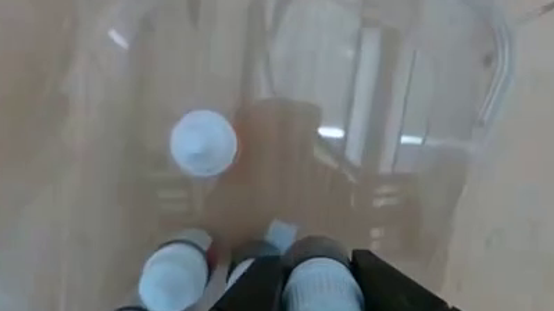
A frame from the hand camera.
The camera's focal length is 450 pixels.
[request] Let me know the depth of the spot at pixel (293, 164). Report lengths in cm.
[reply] Roughly 15.3 cm
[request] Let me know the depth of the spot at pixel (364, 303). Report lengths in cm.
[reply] Roughly 8.4 cm
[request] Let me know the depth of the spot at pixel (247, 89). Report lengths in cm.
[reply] Roughly 15.2 cm
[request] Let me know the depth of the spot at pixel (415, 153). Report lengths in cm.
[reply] Roughly 15.4 cm
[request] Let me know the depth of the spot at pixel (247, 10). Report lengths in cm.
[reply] Roughly 15.1 cm
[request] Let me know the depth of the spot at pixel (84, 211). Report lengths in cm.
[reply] Roughly 15.3 cm
